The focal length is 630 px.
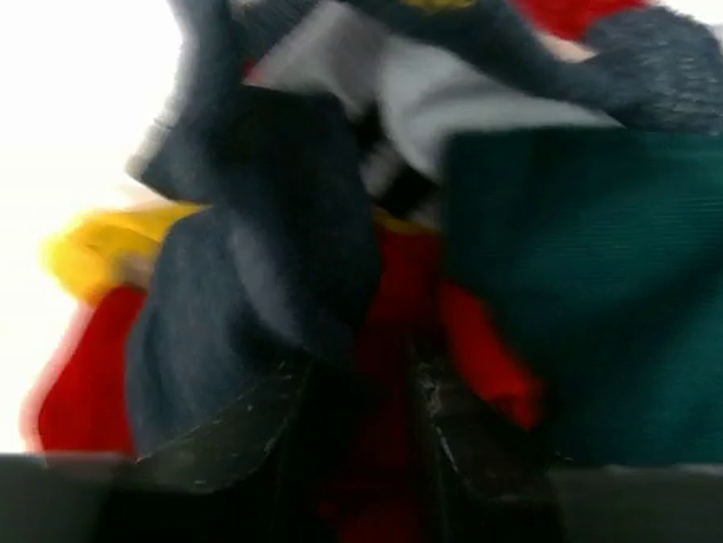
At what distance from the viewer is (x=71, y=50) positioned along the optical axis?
0.486ft

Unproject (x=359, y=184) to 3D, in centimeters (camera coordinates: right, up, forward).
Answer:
(0.0, 1.8, 13.3)

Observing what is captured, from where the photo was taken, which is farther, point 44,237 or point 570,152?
point 44,237

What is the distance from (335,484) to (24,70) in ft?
0.379

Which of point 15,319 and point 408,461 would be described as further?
point 15,319

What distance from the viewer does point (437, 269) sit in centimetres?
13.0

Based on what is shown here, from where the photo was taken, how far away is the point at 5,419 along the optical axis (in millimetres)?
202

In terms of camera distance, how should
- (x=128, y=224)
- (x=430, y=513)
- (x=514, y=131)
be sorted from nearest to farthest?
(x=430, y=513), (x=514, y=131), (x=128, y=224)

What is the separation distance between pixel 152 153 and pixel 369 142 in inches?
2.83

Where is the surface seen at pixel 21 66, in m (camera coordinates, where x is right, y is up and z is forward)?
(-0.077, 0.047, 0.143)

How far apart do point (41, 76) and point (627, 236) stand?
0.134m

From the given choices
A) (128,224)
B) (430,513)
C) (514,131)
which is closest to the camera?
(430,513)

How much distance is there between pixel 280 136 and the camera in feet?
0.423

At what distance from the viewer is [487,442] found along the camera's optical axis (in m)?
0.083

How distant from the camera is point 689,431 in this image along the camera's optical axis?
0.316 ft

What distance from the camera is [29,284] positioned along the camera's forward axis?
0.626 ft

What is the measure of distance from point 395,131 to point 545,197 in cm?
3.5

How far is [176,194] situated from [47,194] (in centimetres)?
3.7

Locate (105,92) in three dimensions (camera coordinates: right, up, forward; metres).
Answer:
(-0.066, 0.046, 0.162)

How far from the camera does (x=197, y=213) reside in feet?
0.464

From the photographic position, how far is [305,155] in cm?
13.0

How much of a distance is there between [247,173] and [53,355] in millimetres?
130

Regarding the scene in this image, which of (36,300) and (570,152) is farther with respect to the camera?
(36,300)
